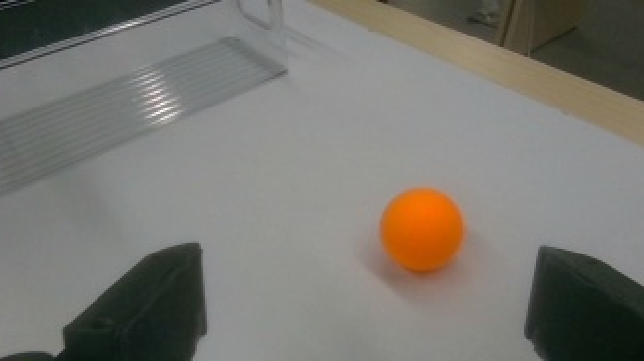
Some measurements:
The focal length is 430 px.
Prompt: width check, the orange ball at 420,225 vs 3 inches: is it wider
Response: No

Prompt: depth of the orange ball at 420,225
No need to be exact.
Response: ~0.20 metres

